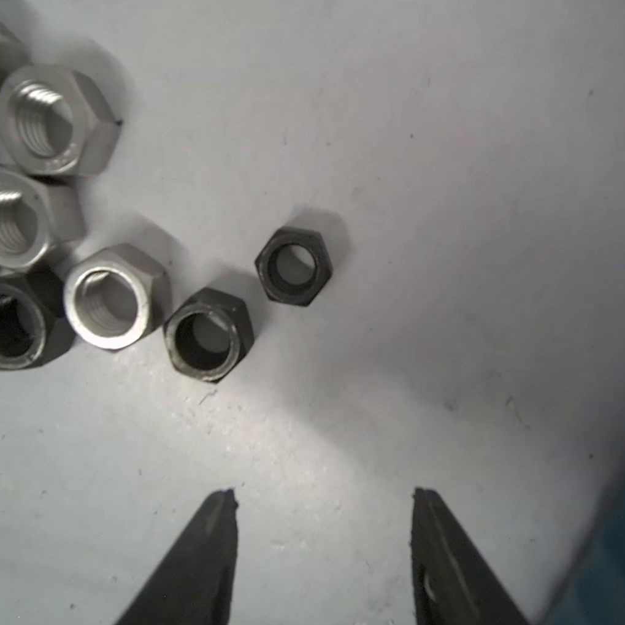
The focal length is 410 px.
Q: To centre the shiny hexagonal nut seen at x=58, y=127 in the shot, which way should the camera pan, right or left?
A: left
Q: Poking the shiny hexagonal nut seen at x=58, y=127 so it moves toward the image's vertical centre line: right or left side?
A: left
